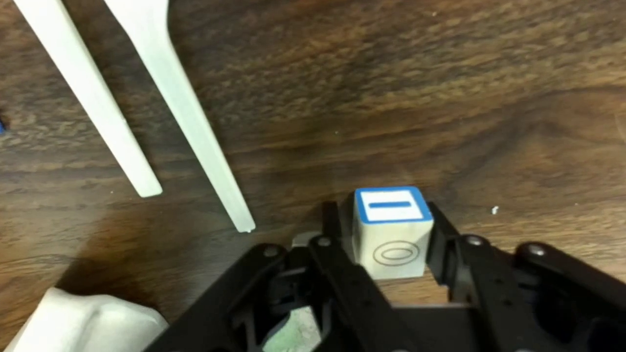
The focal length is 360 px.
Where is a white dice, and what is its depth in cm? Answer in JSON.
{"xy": [393, 249], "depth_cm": 15.0}
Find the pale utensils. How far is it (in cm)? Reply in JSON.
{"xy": [188, 112], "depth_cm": 13.7}
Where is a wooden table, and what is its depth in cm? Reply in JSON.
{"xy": [528, 121], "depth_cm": 15.5}
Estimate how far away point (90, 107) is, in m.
0.137
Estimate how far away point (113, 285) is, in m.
0.189
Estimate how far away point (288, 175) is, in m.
0.161
